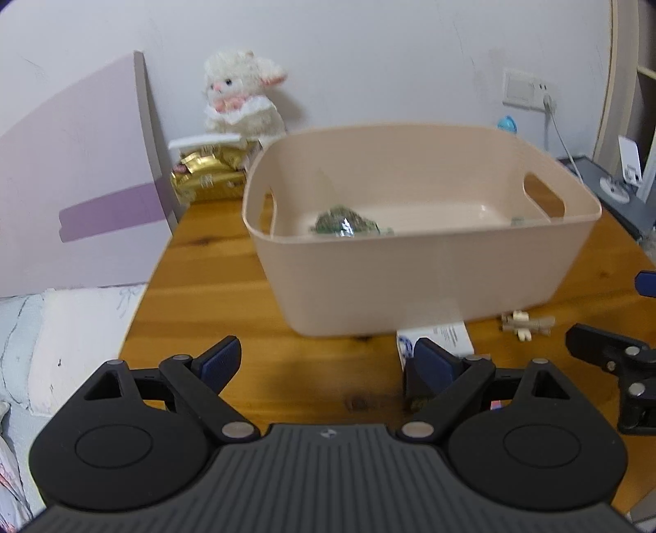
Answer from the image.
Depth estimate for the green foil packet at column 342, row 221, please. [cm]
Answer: About 33.4 cm
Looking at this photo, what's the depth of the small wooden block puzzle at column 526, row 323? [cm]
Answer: About 23.5 cm
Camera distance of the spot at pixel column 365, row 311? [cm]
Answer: About 21.8 cm
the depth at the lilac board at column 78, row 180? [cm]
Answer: About 51.6 cm
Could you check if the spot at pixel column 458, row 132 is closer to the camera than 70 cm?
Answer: Yes
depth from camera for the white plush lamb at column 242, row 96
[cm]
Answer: About 44.8 cm
